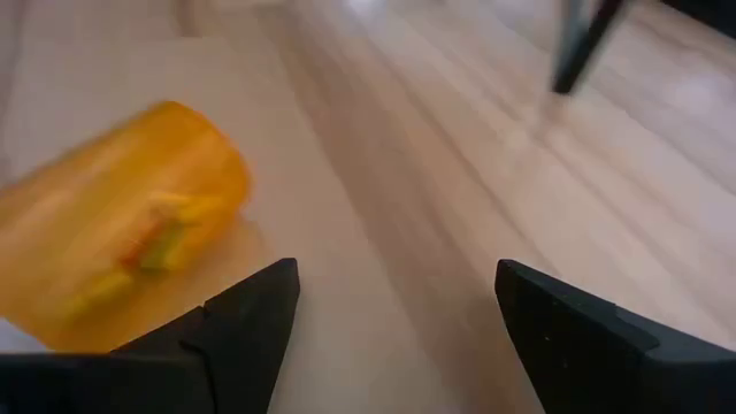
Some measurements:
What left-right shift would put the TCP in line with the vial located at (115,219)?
Something like 7 cm left.

